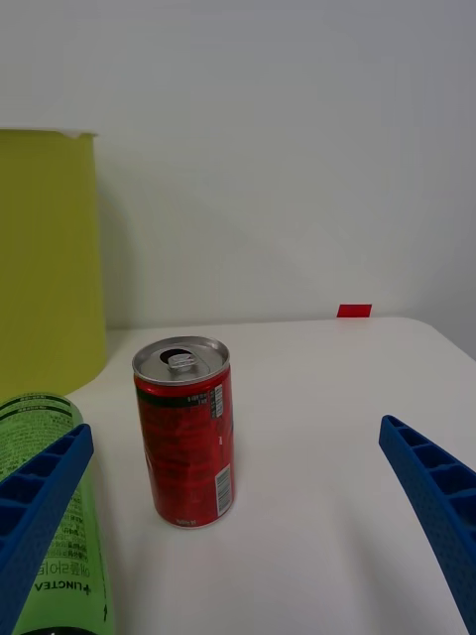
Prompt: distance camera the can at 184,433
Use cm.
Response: About 19.9 cm.

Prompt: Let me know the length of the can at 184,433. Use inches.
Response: About 4.4 in.

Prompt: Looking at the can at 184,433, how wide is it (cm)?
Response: About 5.0 cm.

